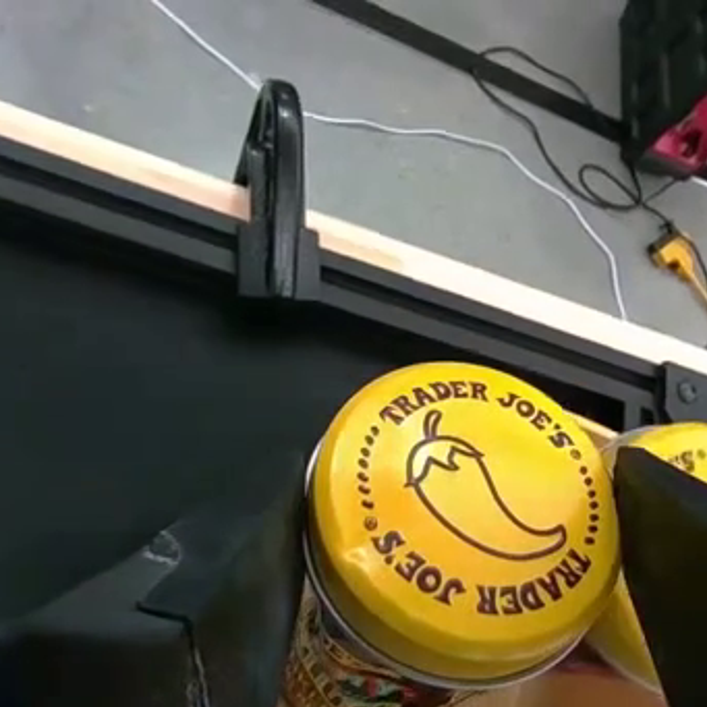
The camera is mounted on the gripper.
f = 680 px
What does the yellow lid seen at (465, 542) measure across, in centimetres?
About 4.3cm.

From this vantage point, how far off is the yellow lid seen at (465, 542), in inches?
Around 3.6in.

